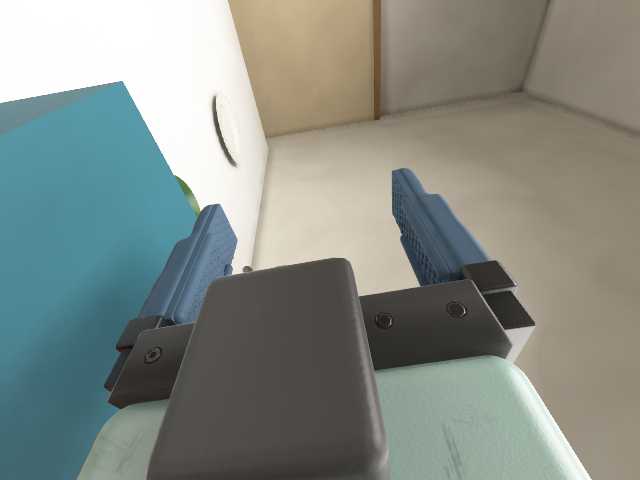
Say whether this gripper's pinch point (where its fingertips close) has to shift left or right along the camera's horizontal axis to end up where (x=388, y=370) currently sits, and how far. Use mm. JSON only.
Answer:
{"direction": "right", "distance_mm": 22}

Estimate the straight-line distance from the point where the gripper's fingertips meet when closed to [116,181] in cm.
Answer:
11.6

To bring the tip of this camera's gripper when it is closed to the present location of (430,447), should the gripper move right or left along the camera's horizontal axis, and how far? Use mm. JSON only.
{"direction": "right", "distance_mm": 26}

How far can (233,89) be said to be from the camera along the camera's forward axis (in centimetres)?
117.2

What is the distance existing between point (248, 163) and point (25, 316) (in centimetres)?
120.1

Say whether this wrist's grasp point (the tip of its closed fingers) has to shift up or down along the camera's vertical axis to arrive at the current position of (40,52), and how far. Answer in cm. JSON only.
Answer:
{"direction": "up", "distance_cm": 20.2}

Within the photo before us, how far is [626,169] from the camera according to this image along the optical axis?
1135 mm

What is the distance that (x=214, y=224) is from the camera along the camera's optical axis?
140mm

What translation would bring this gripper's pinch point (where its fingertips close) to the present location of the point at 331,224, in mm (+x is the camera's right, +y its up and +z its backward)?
(54, 46, -977)

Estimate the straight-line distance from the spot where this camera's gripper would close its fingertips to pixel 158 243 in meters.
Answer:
0.116

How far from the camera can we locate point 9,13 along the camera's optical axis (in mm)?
292

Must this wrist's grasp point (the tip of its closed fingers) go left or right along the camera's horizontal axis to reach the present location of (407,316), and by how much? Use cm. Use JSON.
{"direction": "right", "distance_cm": 2.8}

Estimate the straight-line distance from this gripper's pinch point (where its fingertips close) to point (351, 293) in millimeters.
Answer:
112

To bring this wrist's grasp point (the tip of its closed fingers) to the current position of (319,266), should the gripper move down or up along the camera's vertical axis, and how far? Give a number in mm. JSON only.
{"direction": "down", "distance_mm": 24}

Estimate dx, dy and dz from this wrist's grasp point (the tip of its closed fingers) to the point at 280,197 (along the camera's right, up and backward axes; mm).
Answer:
(-190, 192, -1195)

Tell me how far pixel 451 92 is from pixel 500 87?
35.8cm

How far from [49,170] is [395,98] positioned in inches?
85.79

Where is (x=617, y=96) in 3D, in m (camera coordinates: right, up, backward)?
(1.515, 0.731, -1.386)

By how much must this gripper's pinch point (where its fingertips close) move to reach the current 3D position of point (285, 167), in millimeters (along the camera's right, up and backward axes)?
(-196, 406, -1438)

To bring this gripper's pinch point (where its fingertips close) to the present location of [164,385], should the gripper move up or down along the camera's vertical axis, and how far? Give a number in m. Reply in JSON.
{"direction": "down", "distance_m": 0.053}
